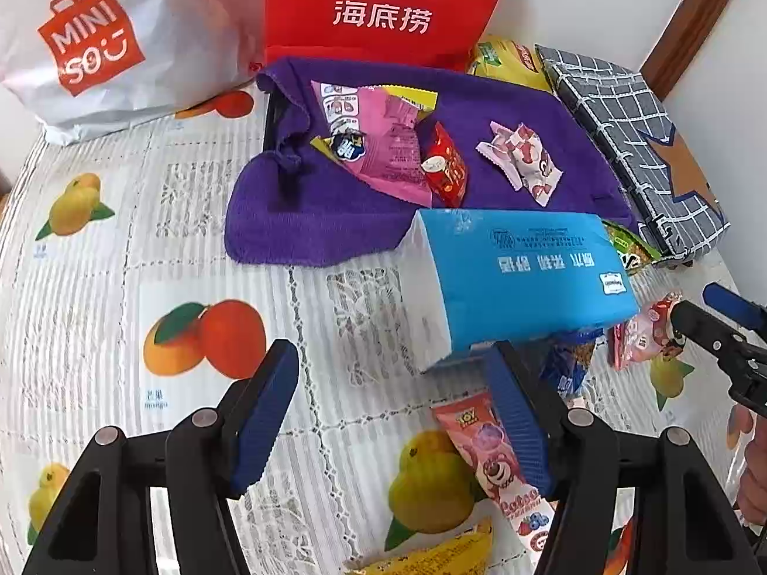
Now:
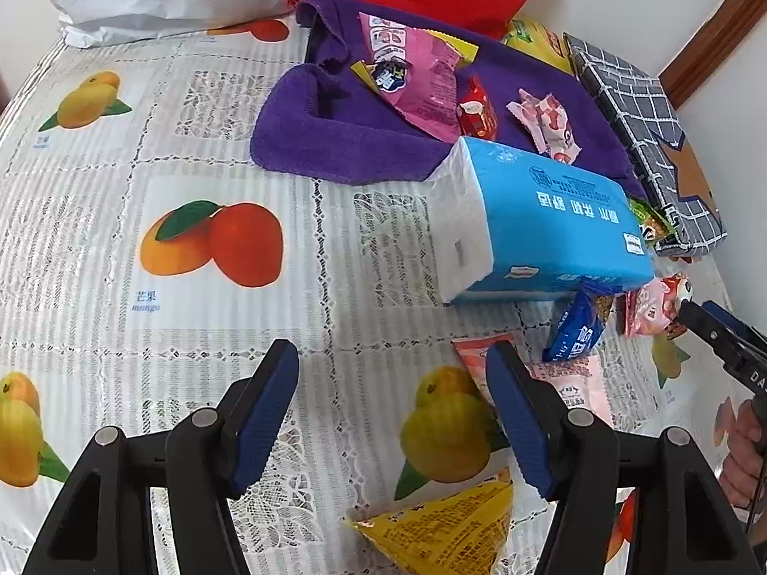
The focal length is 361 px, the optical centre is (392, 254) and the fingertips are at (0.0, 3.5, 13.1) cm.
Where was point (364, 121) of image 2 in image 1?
[330, 197]
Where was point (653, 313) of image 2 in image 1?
[644, 342]
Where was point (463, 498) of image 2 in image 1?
[441, 550]
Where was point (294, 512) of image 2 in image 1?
[299, 564]
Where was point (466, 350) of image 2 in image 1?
[444, 415]
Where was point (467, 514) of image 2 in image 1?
[441, 565]
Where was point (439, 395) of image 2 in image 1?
[421, 456]
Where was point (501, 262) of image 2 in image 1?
[458, 344]
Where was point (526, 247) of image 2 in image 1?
[488, 321]
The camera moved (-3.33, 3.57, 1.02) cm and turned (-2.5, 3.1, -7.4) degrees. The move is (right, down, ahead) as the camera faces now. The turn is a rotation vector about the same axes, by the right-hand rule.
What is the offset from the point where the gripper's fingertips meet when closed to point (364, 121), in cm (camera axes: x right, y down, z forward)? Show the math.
In image 1: (330, 197)
Lens distortion: too large to triangulate
Depth by eye ~ 25.1 cm
Right of the camera ~ -2.1 cm
Down from the camera ~ -9.8 cm
From the fingertips = (right, down, depth) - fingertips = (-2.1, -9.8, 25.1) - (0.0, 3.5, 13.1) = (-2.1, -13.3, 12.0) cm
Would closing now pinch that exact spot? no
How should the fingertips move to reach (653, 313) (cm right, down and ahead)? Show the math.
In image 1: (644, 342)
Lens distortion: too large to triangulate
Depth by eye ~ 22.9 cm
Right of the camera ~ 20.8 cm
Down from the camera ~ 4.7 cm
From the fingertips = (right, down, depth) - fingertips = (20.8, 4.7, 22.9) - (0.0, 3.5, 13.1) = (20.8, 1.2, 9.8) cm
Would closing now pinch that exact spot? no
